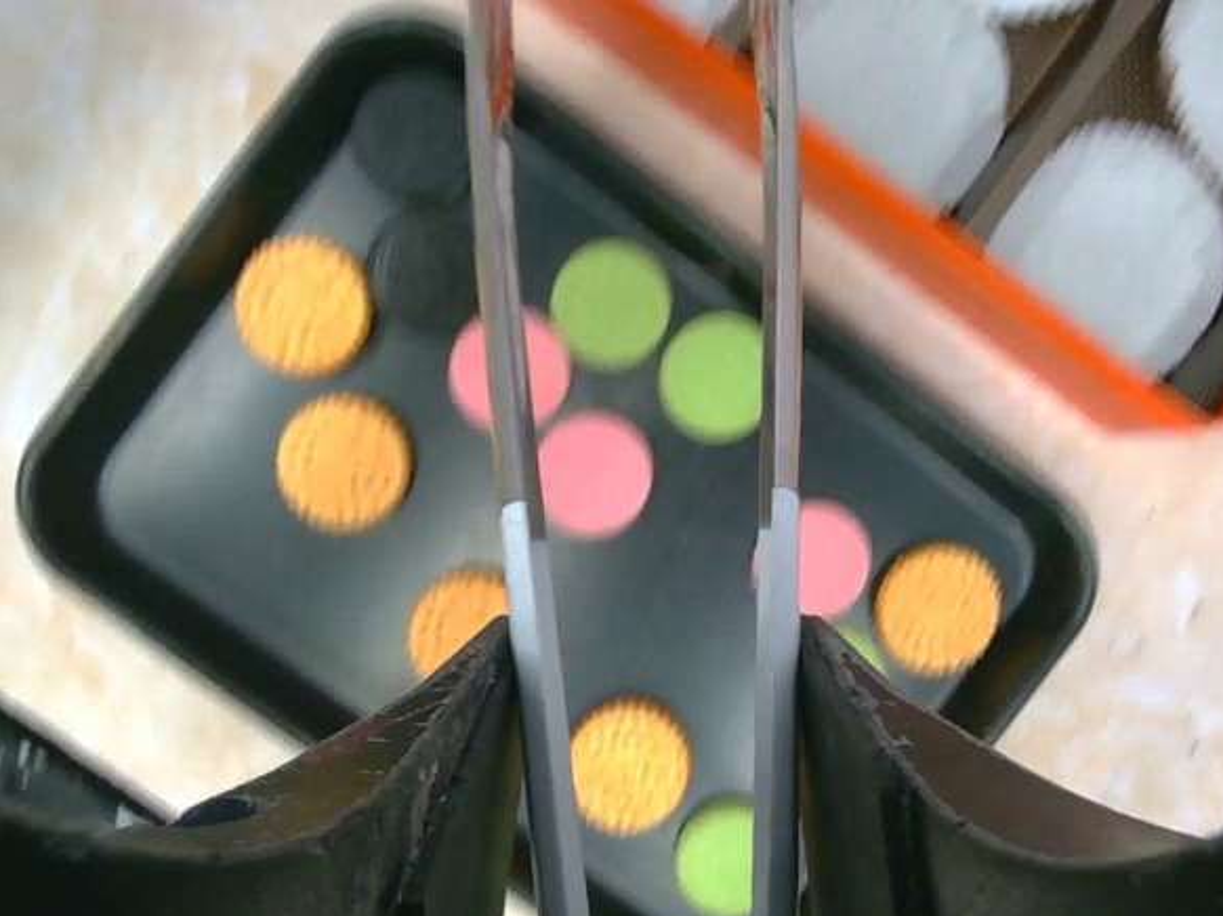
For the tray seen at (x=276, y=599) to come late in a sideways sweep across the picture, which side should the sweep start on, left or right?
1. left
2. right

2

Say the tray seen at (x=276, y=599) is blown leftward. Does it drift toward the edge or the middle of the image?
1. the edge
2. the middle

1

